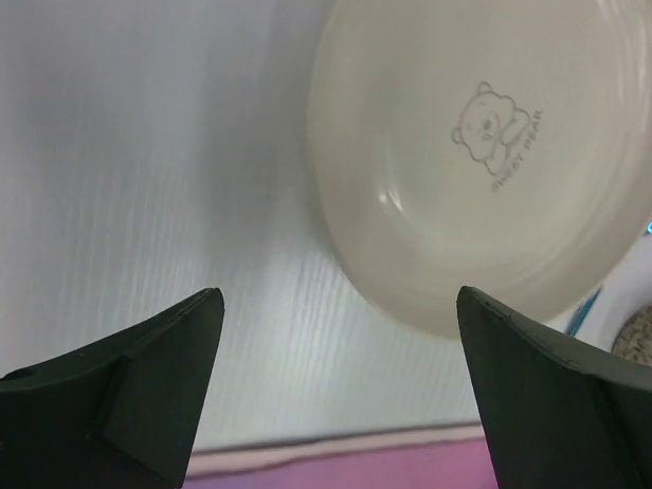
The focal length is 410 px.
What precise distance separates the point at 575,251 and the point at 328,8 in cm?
18.9

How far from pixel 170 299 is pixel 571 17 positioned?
22.2cm

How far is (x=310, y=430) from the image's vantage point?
8.28 inches

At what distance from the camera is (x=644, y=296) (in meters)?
0.27

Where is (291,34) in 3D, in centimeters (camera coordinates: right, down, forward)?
(-1.3, -7.9, 15.5)

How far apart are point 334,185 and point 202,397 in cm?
9.6

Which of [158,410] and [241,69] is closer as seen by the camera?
[158,410]

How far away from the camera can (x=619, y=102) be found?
214mm

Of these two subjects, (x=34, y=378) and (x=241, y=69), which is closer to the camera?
(x=34, y=378)

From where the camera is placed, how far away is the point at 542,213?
21.8cm

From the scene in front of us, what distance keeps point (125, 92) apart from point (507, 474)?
16.6 centimetres

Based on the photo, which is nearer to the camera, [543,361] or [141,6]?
[543,361]

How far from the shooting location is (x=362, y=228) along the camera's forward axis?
18.6 cm

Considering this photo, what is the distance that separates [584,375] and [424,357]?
0.15m

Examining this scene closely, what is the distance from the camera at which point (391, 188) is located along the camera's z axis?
186 mm

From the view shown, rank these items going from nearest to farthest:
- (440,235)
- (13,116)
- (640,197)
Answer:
(13,116) < (440,235) < (640,197)

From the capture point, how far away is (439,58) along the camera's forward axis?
176mm

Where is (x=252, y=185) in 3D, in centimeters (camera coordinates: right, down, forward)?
(-2.9, -2.3, 16.6)

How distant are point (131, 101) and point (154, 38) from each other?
0.02 meters

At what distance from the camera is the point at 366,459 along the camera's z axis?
22.8 cm

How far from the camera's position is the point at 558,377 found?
3.12 inches

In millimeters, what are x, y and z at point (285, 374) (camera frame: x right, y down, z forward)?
(-19, 61, 196)

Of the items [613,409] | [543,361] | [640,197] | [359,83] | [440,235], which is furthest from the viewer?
[640,197]
